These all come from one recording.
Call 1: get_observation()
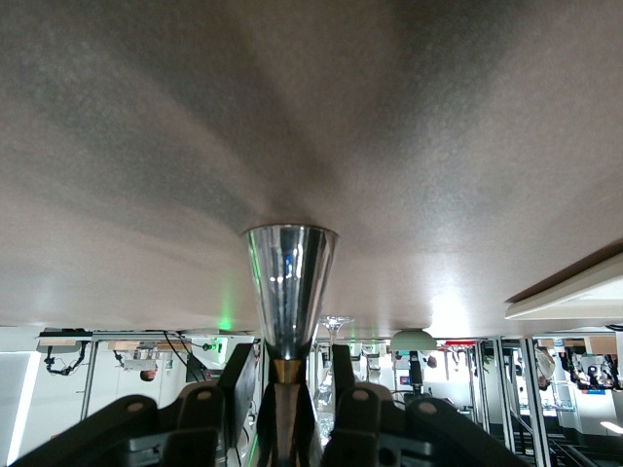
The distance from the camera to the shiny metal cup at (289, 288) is 5.7 in.
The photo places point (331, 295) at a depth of 12.7 in.
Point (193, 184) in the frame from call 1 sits 4.1 in from the camera.
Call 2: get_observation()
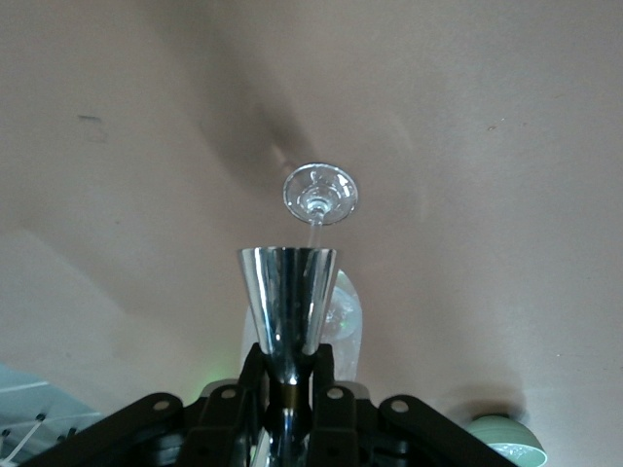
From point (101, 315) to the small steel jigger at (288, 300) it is 19.5 in.
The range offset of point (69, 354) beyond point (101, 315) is 3.4 in.
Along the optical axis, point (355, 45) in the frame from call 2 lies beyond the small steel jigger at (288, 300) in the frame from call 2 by 5.2 in.
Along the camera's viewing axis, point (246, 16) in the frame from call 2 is 10.2 in out.
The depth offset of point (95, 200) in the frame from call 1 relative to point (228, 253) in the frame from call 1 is -2.5 in.
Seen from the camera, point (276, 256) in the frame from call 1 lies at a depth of 5.6 in.
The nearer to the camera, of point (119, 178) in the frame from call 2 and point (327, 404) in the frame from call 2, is point (327, 404) in the frame from call 2.
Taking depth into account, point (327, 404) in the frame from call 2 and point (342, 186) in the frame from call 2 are 10.0 in apart.
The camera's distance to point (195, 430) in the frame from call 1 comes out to 3.7 in.
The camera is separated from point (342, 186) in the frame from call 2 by 13.6 in.
